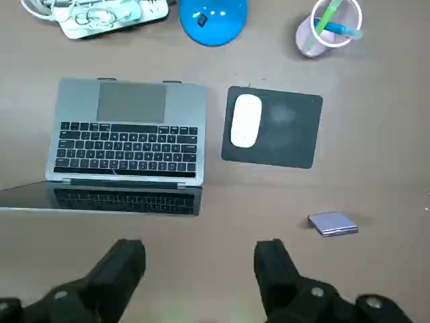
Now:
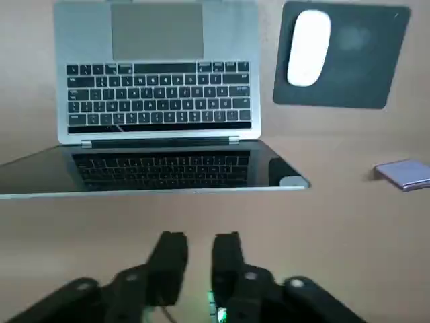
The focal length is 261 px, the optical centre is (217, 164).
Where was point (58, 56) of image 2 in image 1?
[56, 114]
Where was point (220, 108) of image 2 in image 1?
[173, 161]
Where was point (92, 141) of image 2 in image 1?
[70, 179]
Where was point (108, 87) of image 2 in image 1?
[90, 139]
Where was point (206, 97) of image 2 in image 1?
[163, 151]
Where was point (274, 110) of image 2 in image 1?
[222, 163]
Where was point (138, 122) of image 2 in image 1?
[108, 167]
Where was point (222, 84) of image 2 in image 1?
[175, 143]
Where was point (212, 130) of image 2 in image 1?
[165, 177]
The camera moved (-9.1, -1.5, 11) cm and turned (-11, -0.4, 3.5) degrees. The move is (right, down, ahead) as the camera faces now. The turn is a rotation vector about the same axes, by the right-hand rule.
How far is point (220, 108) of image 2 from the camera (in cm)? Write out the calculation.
Match in image 1: (173, 161)
Lens distortion: small
Without the rotation = (173, 161) rotated by (11, 0.4, -3.5) degrees = (172, 113)
Shift in x = 172 - 220 = -48 px
Pixels from centre = 172 - 217 = -45 px
Depth = (focal length × move right - pixels from centre × move ahead) / shift = (261 × (-9.1) - (-45) × 11) / (-48) = (-2375.1 - (-495)) / (-48) = -1880.1 / (-48) = 39.2 cm
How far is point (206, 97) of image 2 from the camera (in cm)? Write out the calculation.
Match in image 1: (163, 151)
Lens distortion: small
Without the rotation = (163, 151) rotated by (11, 0.4, -3.5) degrees = (161, 103)
Shift in x = 161 - 206 = -45 px
Pixels from centre = 161 - 217 = -56 px
Depth = (focal length × move right - pixels from centre × move ahead) / shift = (261 × (-9.1) - (-56) × 11) / (-45) = (-2375.1 - (-616)) / (-45) = -1759.1 / (-45) = 39.1 cm
